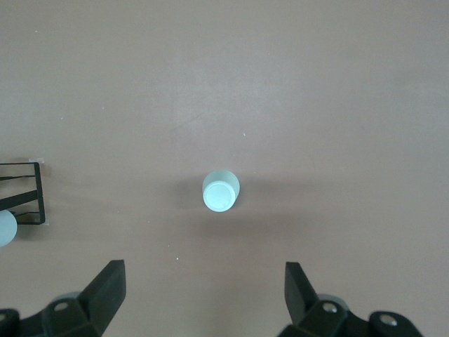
- the light blue cup near 220,184 sideways distance from gripper: right 0.4 cm
- the light blue cup near 220,184 depth (from camera): 46.6 cm
